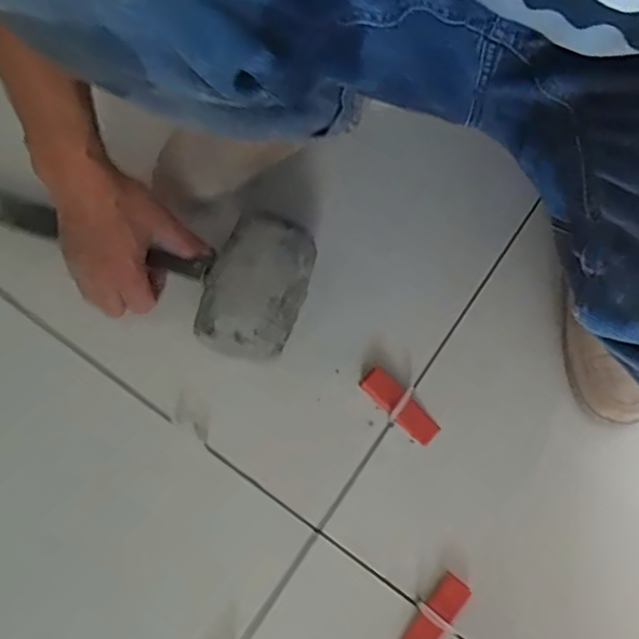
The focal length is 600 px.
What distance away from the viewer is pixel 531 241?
54.2 centimetres

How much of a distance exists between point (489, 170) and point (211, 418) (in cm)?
34.4

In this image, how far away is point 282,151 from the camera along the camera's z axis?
54.6cm

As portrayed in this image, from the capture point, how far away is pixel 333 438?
1.600ft

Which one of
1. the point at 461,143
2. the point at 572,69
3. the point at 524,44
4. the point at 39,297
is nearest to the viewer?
the point at 572,69

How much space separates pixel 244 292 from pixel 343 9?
0.21m

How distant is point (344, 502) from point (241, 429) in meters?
0.10

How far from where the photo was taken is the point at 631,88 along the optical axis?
259 millimetres

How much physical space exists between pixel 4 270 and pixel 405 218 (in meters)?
0.38

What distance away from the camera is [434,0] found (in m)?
0.31

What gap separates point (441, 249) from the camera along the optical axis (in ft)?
1.88

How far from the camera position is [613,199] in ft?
0.80

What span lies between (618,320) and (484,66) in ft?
0.68

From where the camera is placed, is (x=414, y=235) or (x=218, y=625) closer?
(x=218, y=625)

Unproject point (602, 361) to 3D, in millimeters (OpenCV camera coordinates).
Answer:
(226, 34, 479)

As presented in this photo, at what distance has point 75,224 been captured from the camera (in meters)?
0.45

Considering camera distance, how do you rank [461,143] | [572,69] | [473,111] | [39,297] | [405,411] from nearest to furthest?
[572,69]
[473,111]
[405,411]
[461,143]
[39,297]

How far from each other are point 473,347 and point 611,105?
274mm

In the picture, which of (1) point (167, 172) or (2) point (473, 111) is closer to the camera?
(2) point (473, 111)

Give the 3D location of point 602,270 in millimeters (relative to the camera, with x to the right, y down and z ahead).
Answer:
(112, -19, 238)

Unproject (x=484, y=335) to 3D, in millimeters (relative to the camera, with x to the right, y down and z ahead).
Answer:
(142, 14, 518)

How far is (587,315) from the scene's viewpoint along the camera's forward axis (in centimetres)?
24.4

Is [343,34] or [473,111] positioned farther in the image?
[473,111]
